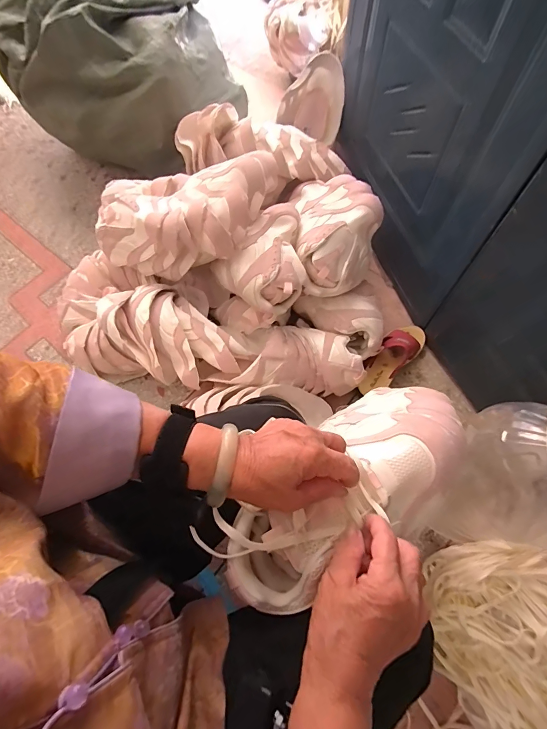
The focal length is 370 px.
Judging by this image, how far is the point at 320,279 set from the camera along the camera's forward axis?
0.747 m

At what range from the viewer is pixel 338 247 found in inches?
28.69

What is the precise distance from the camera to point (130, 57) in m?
0.827

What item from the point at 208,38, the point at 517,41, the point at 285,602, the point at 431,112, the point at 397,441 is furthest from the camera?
the point at 208,38

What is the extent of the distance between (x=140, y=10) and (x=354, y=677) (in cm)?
122.8

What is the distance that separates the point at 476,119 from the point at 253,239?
1.375ft

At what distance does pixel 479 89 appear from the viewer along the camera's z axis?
54.8 cm

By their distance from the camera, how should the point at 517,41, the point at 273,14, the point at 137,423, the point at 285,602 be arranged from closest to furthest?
the point at 137,423
the point at 285,602
the point at 517,41
the point at 273,14

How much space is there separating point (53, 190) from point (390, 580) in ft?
4.579

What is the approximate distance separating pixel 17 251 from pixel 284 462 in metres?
1.152

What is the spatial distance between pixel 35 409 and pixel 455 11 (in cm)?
74.6

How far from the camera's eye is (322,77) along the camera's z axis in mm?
900

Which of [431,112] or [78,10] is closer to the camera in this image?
[431,112]

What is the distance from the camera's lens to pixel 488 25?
1.618 ft

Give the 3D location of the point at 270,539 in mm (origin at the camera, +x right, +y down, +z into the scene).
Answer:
(-2, 158, 330)

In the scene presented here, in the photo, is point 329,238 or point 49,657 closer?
point 49,657

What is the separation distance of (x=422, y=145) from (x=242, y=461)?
728 mm

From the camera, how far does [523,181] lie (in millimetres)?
513

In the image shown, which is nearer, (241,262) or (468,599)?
(468,599)

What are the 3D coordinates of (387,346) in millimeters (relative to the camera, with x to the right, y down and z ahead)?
(264, -41, 849)

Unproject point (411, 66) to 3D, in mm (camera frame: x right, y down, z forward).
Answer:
(263, -568, 697)

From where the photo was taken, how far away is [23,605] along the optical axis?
7.13 inches

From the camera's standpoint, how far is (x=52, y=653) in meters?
0.178
